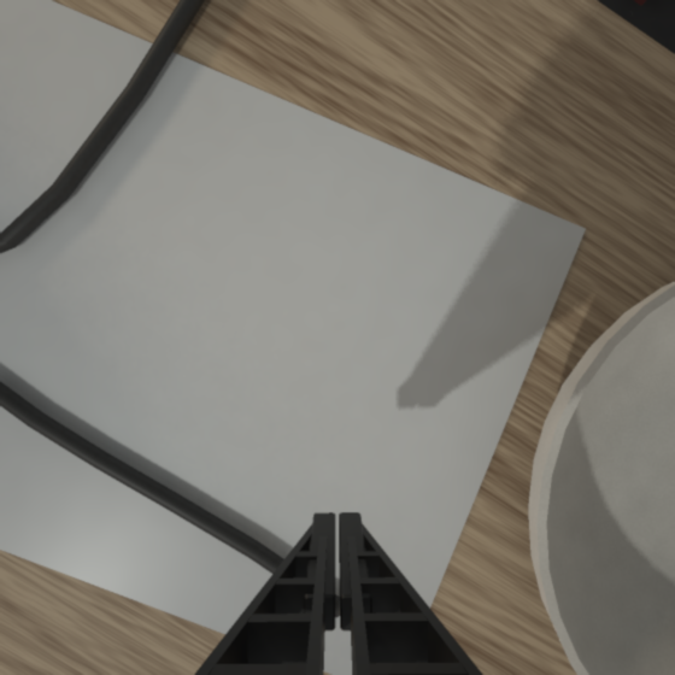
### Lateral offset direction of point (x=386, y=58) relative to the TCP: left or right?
right

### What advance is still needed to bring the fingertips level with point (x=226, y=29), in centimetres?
4.3

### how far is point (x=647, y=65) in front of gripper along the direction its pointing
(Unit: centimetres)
4.8

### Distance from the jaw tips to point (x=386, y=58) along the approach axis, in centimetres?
4.5

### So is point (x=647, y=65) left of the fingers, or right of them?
right

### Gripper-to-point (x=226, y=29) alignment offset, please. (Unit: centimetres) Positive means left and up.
(4.4, 18.0)

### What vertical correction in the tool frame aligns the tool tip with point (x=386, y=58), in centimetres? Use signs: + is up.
17.0

